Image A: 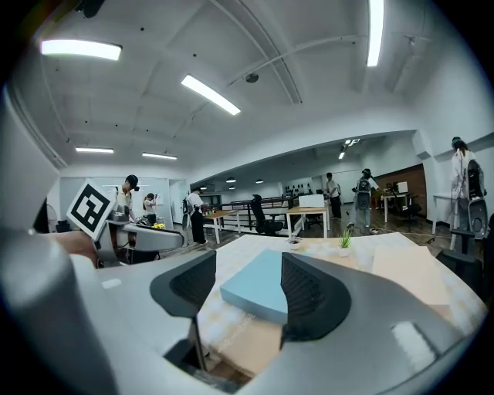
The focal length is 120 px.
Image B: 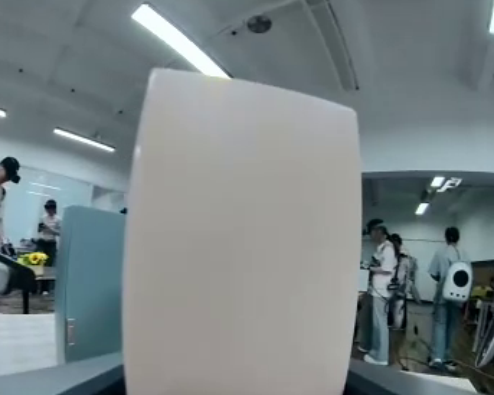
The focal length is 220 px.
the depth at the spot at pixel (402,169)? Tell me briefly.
Approximately 2.20 metres.
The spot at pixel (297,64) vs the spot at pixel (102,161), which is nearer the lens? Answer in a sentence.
The nearer one is the spot at pixel (297,64).
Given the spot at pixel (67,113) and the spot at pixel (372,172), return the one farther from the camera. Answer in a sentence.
That's the spot at pixel (67,113).
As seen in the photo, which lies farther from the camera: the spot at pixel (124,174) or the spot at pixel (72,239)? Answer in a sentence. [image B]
The spot at pixel (124,174) is farther.
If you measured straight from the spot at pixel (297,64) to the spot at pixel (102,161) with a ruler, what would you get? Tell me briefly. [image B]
Roughly 4.66 metres.
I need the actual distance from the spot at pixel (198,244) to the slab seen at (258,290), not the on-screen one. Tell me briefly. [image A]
Looks like 3.03 metres.
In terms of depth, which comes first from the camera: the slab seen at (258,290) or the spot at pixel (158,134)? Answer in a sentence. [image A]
The slab seen at (258,290) is nearer the lens.
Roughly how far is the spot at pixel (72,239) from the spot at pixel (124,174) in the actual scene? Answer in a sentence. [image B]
I'd say 5.84 metres.
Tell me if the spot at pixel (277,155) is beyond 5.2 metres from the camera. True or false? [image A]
false
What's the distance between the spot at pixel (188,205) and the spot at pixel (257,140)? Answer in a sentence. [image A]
My estimate is 2.68 metres.
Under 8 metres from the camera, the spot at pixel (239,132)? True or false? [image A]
true
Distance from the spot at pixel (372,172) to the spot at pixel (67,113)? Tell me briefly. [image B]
Somewhere around 5.62 metres.
